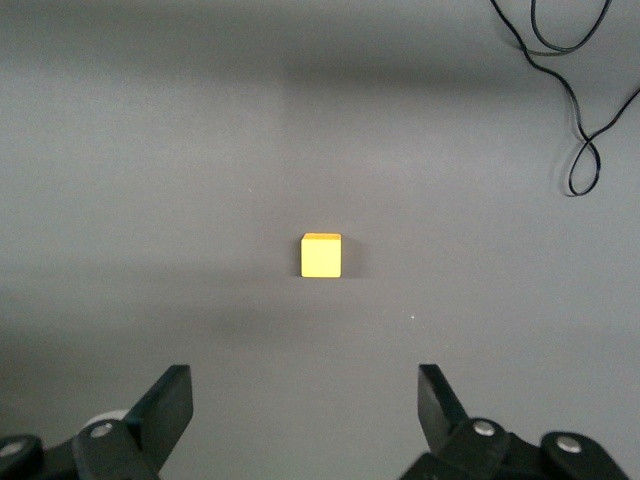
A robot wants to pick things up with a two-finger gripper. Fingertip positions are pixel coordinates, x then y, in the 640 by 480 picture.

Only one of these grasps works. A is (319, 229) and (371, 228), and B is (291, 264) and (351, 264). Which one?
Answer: B

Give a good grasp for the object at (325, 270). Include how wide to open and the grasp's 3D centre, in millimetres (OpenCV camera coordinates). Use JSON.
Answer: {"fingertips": [[296, 253], [348, 254]], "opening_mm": 70, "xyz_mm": [-1, 16, 523]}

